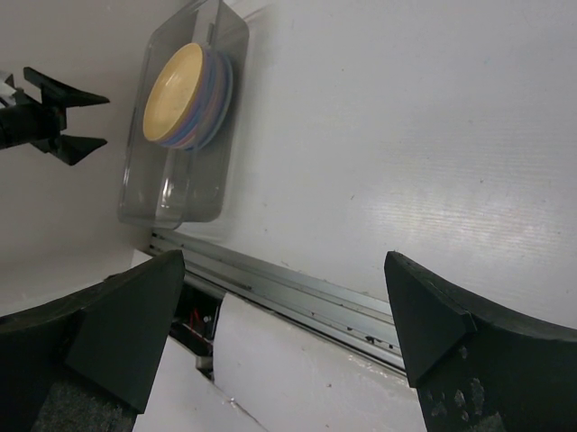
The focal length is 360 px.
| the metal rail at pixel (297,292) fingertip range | 335 millimetres |
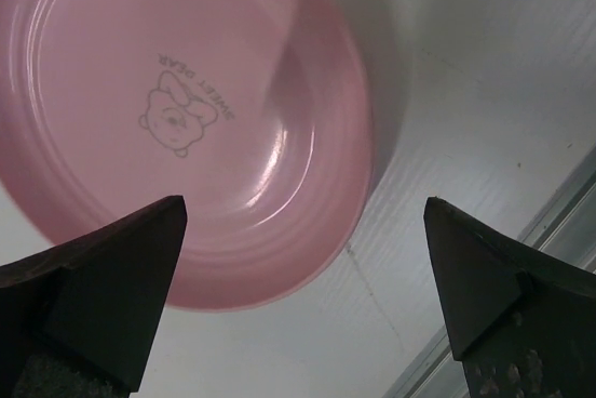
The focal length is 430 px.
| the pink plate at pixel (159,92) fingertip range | 101 millimetres |
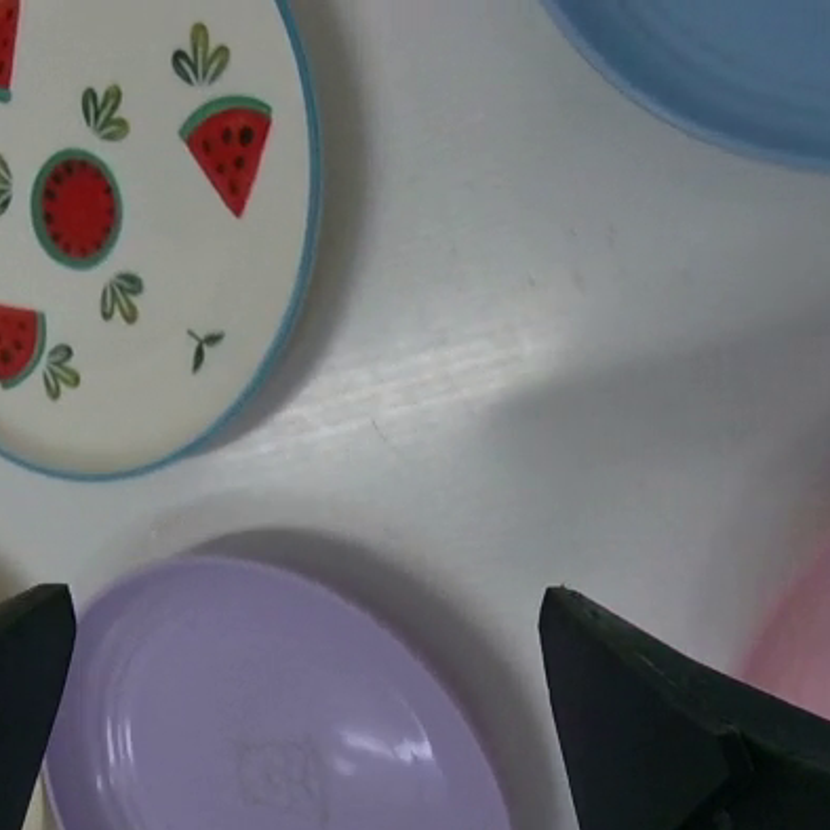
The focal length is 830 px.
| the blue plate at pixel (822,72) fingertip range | 175 millimetres |
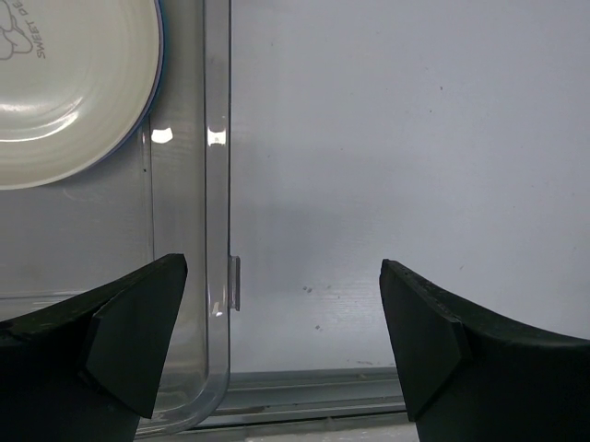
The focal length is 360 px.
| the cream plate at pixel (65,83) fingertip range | 227 millimetres |
